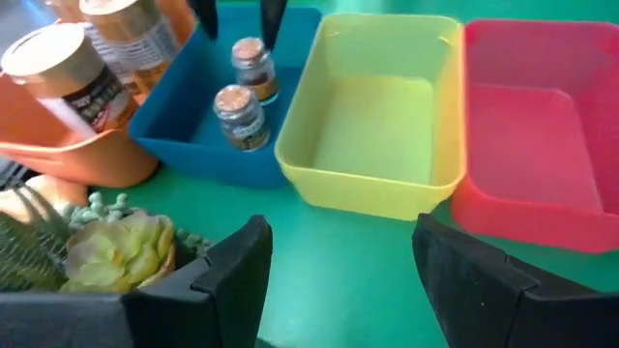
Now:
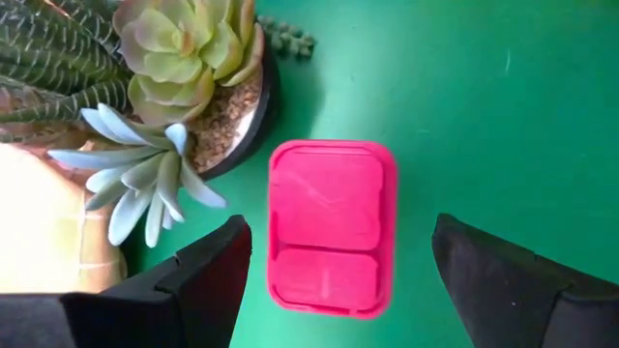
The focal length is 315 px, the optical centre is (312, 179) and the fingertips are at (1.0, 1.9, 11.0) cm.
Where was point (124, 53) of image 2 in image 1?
[66, 264]
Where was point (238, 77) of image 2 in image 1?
[149, 280]
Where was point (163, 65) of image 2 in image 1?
[94, 272]
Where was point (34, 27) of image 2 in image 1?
[5, 248]
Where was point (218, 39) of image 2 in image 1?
[141, 254]
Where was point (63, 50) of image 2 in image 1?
[18, 263]
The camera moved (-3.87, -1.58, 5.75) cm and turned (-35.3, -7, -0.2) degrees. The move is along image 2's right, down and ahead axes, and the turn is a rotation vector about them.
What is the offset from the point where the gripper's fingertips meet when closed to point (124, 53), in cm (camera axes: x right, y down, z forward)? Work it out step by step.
Match in image 1: (66, 264)
Lens distortion: small, but there's too little parallax to triangulate reliably
Estimated depth ≈ 12.3 cm
Right of the camera ≈ -7.5 cm
Down from the camera ≈ -5.0 cm
From the fingertips = (right, down, depth) − fingertips = (-7.5, -5.0, 12.3) − (1.0, 1.9, 11.0) = (-8.5, -6.9, 1.3) cm
Between the fingers? no
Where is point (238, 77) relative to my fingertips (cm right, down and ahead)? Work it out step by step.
Match in image 1: (149, 280)
Lens distortion: small
Without the rotation = (149, 280) rotated by (35.3, 7, 0.2) degrees = (196, 79)
Parallax in x = 196 − 238 = -42 px
Pixels from centre = 196 − 312 = -116 px
Depth = (focal length × move right − pixels from centre × move ahead) / parallax = (315 × (-3.87) − (-116) × 5.75) / (-42) = (-1219.05 − (-667)) / (-42) = -552.05 / (-42) = 13.1 cm
Right of the camera = (x − centre x) × depth / focal length = (238 − 312) × 13.1 / 315 = -3.1 cm
Down from the camera = (y − centre y) × depth / focal length = (77 − 179) × 13.1 / 315 = -4.2 cm
From the fingertips = (right, down, depth) − fingertips = (-3.1, -4.2, 13.1) − (1.0, 1.9, 11.0) = (-4.1, -6.1, 2.1) cm
Between the fingers? no
